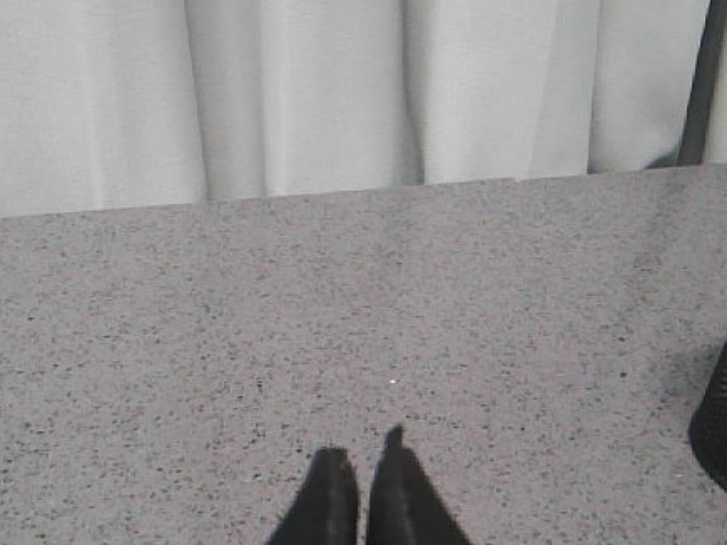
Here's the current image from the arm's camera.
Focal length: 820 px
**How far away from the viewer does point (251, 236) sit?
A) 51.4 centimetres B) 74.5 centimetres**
A

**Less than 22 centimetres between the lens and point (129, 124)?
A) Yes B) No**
B

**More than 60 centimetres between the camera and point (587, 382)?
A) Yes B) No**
B

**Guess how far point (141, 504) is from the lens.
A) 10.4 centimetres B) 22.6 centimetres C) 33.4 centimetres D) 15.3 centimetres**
C

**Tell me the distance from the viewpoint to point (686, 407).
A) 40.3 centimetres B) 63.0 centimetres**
A

